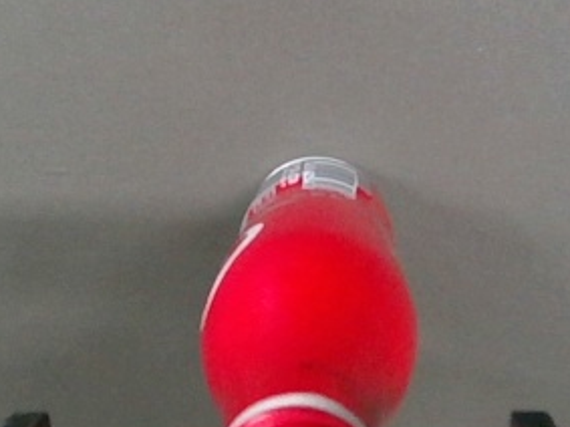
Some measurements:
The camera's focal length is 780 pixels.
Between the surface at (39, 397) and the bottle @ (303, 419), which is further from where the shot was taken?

The surface at (39, 397).

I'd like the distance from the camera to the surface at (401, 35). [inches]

10.6in.

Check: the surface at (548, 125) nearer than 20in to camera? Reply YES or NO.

YES.

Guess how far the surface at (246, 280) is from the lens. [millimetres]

169mm.

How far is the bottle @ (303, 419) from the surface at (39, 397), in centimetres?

21.2cm.

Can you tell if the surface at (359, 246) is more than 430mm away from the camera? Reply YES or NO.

NO.

